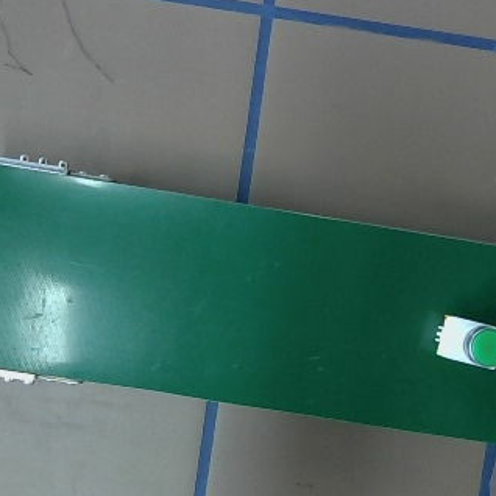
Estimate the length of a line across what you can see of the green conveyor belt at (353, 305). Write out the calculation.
True size ~ 14.6 cm
Endpoints: (337, 418), (366, 226)
Apparent size = sqrt((366 - 337)**2 + (418 - 226)**2) = 194 px
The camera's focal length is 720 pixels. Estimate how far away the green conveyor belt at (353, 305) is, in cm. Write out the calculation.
Depth = focal length * true size / apparent size = 720 * 14.6 / 194 = 54.2 cm
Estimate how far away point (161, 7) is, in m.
0.603
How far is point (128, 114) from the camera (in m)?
0.604
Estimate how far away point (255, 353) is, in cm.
54.0
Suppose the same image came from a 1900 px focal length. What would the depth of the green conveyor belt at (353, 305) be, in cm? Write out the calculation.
Depth = focal length * true size / apparent size = 1900 * 14.6 / 194 = 143.0 cm
